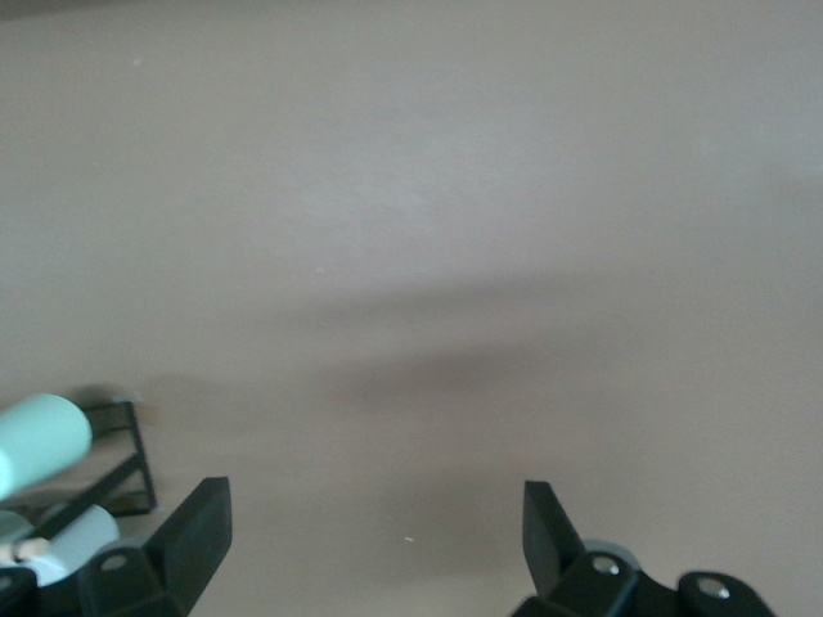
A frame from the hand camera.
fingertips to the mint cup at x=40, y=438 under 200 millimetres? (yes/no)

no

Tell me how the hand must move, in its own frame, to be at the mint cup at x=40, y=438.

left 313 millimetres, then down 83 millimetres, then forward 261 millimetres

